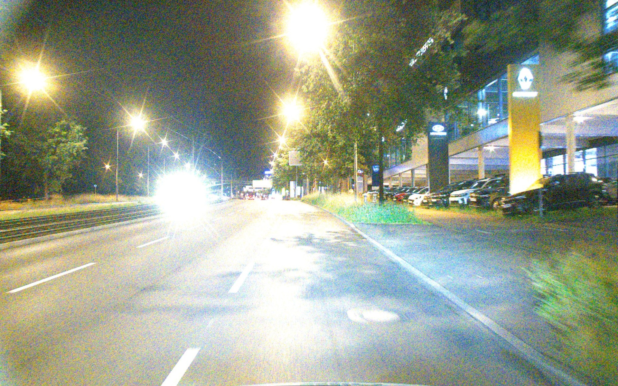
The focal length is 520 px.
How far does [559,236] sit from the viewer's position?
13775 mm

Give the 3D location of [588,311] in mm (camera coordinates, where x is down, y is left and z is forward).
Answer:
(1292, -3051, 5780)

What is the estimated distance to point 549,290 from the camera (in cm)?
658

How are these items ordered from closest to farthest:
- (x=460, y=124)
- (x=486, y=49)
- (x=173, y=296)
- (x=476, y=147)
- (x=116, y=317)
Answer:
(x=116, y=317)
(x=486, y=49)
(x=173, y=296)
(x=460, y=124)
(x=476, y=147)

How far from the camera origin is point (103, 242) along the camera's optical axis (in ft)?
48.8

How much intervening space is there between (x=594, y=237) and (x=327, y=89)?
13186 mm

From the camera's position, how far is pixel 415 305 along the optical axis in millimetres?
7051

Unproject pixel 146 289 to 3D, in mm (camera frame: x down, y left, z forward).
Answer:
(1476, 2611, 8108)

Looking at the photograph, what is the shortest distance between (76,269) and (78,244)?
15.3 ft

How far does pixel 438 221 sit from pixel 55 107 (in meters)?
50.2

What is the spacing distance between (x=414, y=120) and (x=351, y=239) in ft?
26.4

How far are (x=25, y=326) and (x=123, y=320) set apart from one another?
1.07 meters

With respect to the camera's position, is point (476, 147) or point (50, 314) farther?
point (476, 147)

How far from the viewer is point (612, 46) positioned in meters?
5.65

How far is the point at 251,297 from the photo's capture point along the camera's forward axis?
296 inches

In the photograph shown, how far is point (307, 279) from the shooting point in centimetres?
911

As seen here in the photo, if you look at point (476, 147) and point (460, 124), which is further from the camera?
point (476, 147)

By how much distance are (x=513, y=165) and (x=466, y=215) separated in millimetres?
3013

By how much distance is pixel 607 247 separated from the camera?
11362 mm

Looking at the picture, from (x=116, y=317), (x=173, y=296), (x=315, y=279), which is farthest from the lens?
(x=315, y=279)

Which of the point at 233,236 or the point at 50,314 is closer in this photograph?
the point at 50,314

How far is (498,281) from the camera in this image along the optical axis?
27.1 ft

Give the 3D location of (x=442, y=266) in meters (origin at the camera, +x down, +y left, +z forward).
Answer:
(1.42, -2.50, 10.15)
